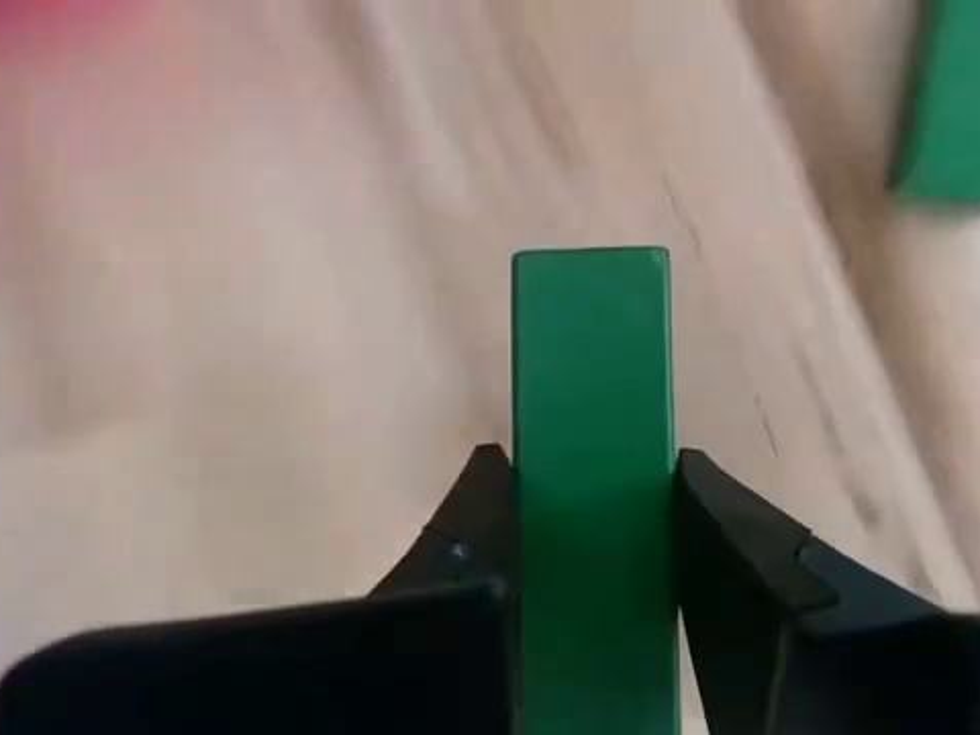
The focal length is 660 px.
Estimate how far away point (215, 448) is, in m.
0.160
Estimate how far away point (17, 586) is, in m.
0.160
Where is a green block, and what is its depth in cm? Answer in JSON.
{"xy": [591, 295], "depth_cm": 8.8}
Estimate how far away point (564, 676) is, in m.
0.085
